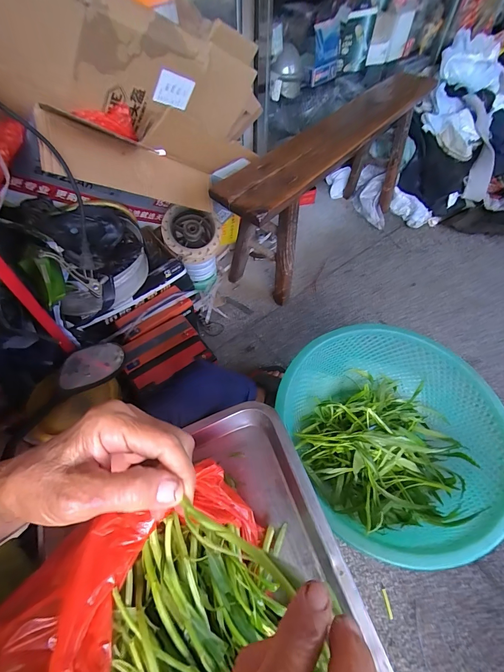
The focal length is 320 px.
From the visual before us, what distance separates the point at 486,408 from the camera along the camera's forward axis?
49.8 cm

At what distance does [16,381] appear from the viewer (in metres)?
0.64

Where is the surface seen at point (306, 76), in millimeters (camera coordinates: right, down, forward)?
(171, -816, 993)

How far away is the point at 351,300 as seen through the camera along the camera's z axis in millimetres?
1028

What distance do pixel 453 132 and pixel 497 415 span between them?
1.15m

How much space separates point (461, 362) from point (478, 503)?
8.17 inches

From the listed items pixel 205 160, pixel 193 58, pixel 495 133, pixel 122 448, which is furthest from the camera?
pixel 495 133

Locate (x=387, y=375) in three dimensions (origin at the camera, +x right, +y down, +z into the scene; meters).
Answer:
(0.274, 0.080, 0.641)

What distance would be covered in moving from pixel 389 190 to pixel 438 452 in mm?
1016

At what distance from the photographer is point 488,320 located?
97.1 centimetres

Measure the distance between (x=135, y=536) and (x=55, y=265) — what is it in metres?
0.54

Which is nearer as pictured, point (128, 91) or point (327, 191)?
point (128, 91)

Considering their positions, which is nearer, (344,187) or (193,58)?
(193,58)

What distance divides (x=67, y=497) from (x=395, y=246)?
1.26 meters

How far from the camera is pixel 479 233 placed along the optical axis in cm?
119.1

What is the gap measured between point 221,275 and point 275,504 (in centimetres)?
82.4

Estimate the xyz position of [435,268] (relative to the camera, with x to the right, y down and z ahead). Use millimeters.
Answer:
(645, -238, 1113)

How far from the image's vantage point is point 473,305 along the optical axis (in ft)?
3.31

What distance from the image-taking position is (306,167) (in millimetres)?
741

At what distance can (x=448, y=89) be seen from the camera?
116.1cm

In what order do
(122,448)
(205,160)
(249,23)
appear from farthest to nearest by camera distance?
(249,23)
(205,160)
(122,448)

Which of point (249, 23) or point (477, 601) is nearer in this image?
point (477, 601)

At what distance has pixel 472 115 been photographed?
1148 mm
